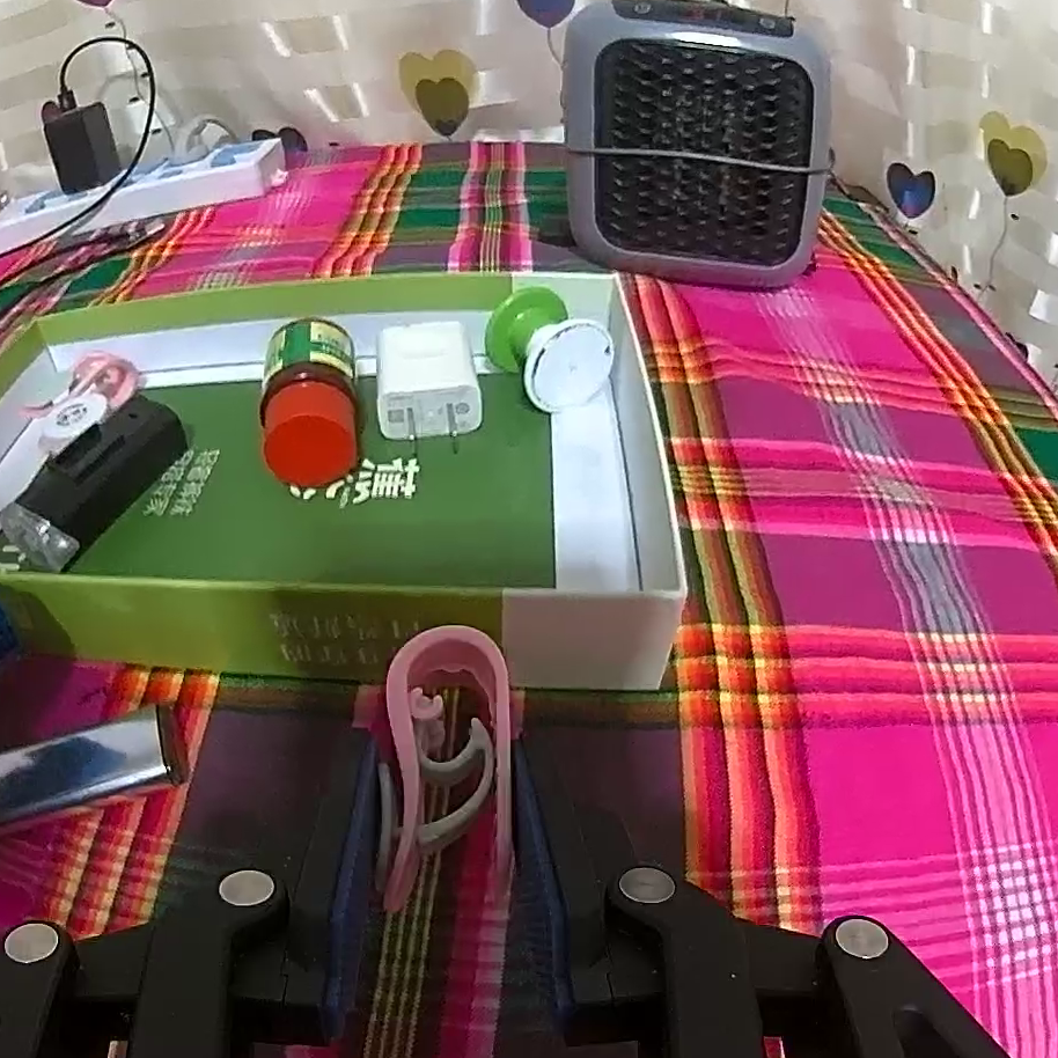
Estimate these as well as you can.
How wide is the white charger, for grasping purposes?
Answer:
31 millimetres
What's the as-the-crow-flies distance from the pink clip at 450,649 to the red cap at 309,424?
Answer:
96 millimetres
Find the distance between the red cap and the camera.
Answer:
195 millimetres
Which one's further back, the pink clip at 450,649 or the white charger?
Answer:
the white charger
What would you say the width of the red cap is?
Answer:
27 millimetres
